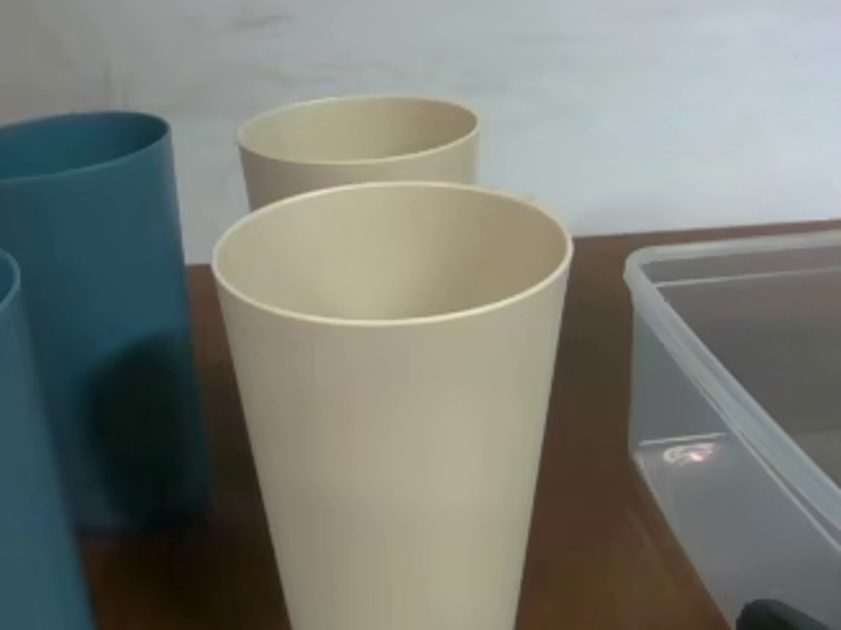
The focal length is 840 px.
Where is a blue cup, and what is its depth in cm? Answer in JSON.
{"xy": [60, 183], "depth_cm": 28.2}
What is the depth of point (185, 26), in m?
0.547
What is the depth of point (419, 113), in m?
0.327
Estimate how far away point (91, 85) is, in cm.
56.5
